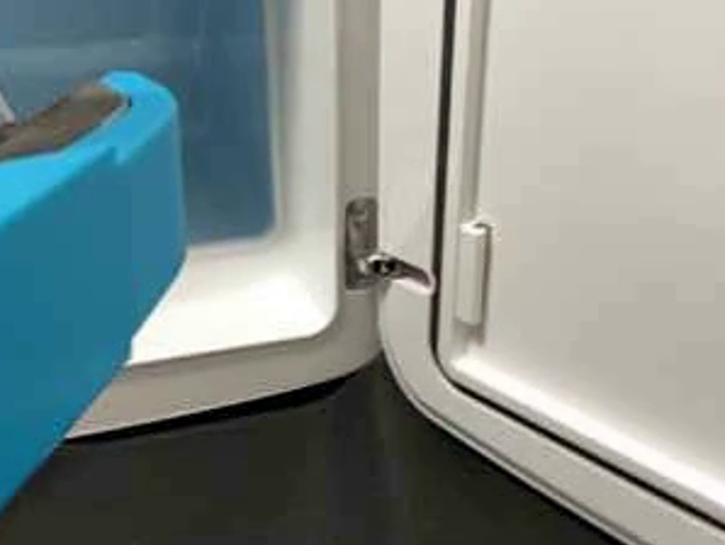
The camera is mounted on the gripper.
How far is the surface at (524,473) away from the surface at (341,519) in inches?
2.4
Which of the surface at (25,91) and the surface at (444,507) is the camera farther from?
surface at (25,91)
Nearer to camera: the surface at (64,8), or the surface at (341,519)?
surface at (341,519)
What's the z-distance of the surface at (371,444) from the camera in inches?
14.5
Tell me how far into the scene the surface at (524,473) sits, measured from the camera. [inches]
13.6
